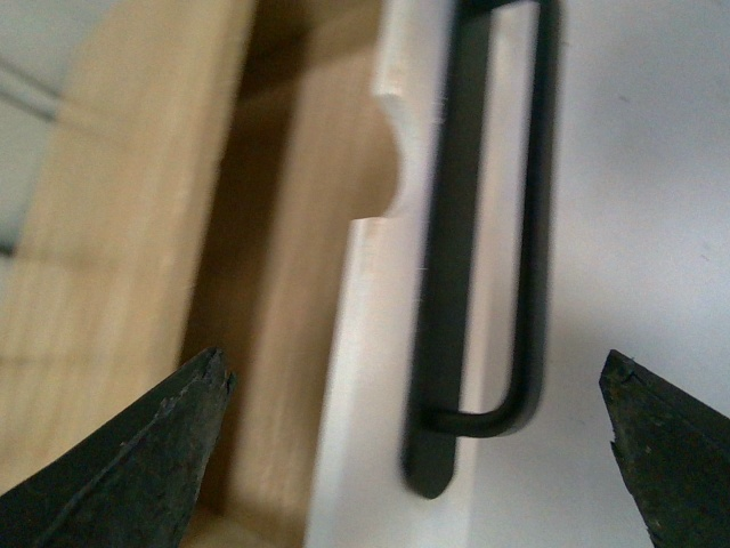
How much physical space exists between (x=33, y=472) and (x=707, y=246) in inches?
14.16

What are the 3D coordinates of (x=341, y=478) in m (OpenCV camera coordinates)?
(-0.006, 0.050, 0.115)

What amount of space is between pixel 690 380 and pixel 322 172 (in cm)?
22.4

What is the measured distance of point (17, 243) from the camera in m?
0.349

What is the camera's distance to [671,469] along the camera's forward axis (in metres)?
0.079

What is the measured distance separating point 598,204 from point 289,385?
0.704ft

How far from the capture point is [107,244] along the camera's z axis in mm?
219

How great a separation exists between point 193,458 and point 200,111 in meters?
0.150

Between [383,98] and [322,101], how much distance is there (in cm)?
14.9

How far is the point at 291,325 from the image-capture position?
243 mm

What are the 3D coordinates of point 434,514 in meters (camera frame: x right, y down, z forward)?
(0.022, 0.074, 0.144)

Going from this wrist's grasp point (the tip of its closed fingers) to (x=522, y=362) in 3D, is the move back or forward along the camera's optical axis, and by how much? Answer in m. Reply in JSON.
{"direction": "forward", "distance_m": 0.020}

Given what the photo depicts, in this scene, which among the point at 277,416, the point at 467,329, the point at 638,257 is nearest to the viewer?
the point at 467,329

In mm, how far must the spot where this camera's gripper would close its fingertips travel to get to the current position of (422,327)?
39

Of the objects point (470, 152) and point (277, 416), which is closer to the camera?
point (470, 152)

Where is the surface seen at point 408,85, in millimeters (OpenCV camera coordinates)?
(14, -61, 141)

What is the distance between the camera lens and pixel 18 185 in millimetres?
354

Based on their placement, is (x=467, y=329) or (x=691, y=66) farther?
(x=691, y=66)

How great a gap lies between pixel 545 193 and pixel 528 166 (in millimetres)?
10

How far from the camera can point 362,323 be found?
0.410 feet

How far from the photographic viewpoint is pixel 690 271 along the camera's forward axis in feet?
0.797

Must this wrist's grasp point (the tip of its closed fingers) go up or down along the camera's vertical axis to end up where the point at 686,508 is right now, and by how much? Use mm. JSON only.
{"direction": "down", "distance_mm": 20}

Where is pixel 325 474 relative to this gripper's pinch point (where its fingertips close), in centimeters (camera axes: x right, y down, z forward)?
(-2.0, 3.1, 1.5)

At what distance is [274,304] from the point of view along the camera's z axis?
0.840ft

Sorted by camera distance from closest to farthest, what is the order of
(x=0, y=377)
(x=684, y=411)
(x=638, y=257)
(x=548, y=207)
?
(x=684, y=411), (x=548, y=207), (x=638, y=257), (x=0, y=377)

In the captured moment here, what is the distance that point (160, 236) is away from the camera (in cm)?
18.2
